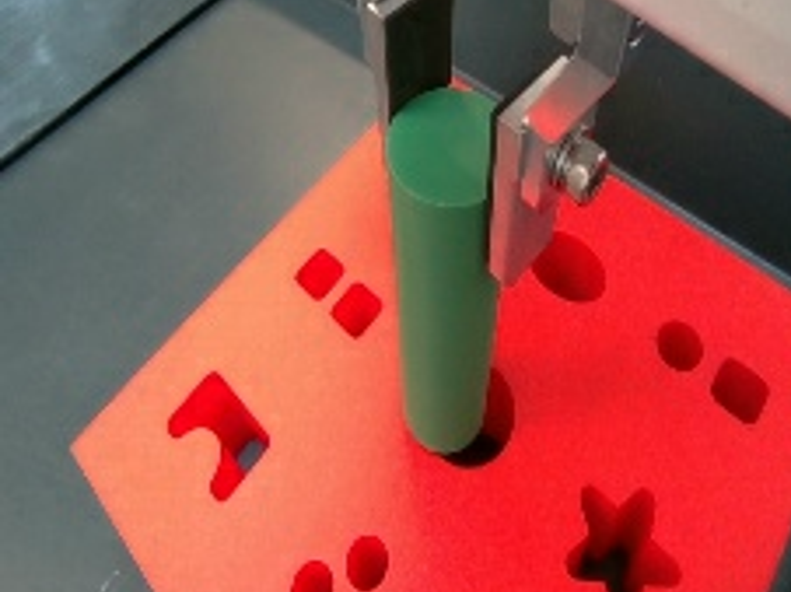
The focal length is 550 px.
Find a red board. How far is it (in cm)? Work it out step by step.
Position in the image: (659, 418)
Edge pixels: (155, 356), (766, 590)
Apparent size = √((766 - 155)² + (590 - 356)²) = 654 px
Actual size ≈ 24.7 cm
Depth = focal length · actual size / apparent size = 550 · 24.7 / 654 = 20.8 cm
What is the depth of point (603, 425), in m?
0.209
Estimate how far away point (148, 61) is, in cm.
42.8
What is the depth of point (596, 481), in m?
0.199
